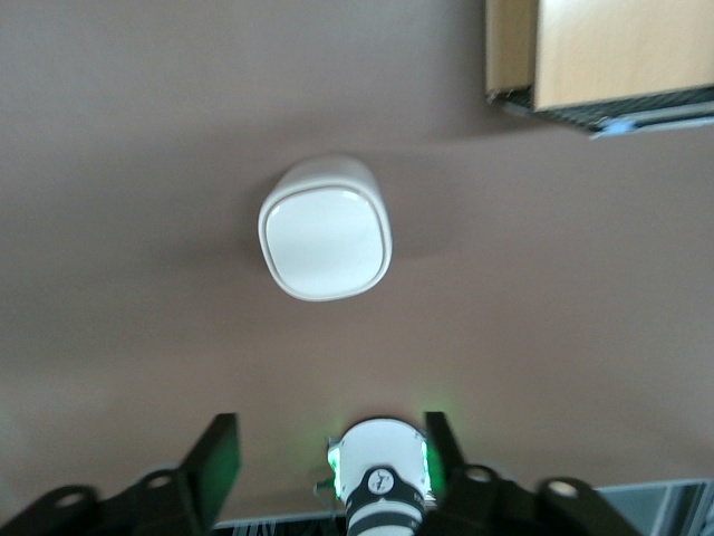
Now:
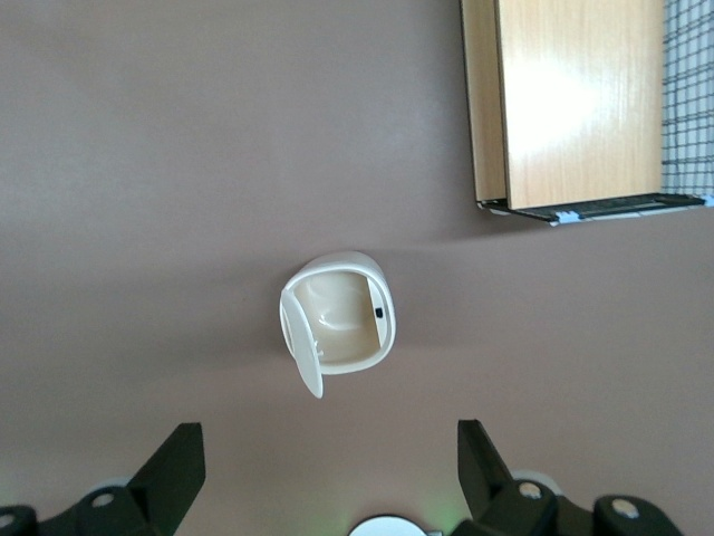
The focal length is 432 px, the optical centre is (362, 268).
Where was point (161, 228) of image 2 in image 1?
[108, 132]
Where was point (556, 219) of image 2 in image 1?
[602, 129]
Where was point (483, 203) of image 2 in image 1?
[495, 97]
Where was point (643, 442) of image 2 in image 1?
[635, 344]
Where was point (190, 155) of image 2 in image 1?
[128, 36]
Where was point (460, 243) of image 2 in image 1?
[464, 144]
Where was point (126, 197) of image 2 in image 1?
[56, 93]
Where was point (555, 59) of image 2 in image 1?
out of view
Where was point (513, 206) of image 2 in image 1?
[540, 104]
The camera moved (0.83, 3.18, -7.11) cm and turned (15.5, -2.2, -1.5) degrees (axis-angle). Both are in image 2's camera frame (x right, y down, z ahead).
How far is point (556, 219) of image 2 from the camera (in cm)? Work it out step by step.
In image 1: (602, 129)
Lens distortion: small
With the camera's turn undone = (602, 129) rotated by (-15.5, 2.2, 1.5) degrees = (614, 255)
Parallax in x = 614 - 556 = 58 px
Pixels from centre = 614 - 362 = 252 px
Depth = (focal length × move right - pixels from centre × move ahead) / parallax = (432 × 0.83 - 252 × (-7.11)) / 58 = (358.56 - (-1791.72)) / 58 = 2150.28 / 58 = 37.1 cm
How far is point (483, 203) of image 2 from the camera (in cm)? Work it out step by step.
In image 1: (495, 97)
Lens distortion: small
With the camera's turn undone = (495, 97) rotated by (-15.5, 2.2, 1.5) degrees = (507, 224)
Parallax in x = 507 - 483 = 24 px
Pixels from centre = 507 - 362 = 145 px
Depth = (focal length × move right - pixels from centre × move ahead) / parallax = (432 × 0.83 - 145 × (-7.11)) / 24 = (358.56 - (-1030.95)) / 24 = 1389.51 / 24 = 57.9 cm
